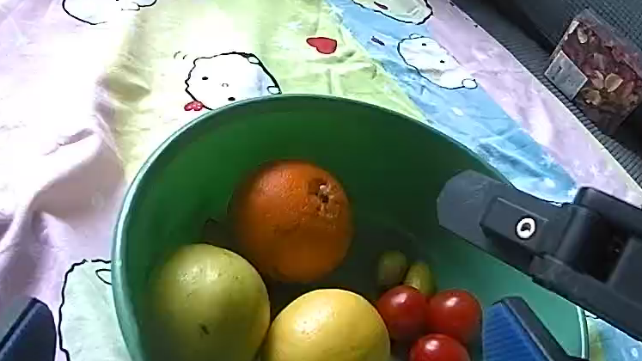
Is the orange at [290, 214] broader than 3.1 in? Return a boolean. false
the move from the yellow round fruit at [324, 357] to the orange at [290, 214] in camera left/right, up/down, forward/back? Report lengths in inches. left 0.5 in, up 2.0 in and forward 1.8 in
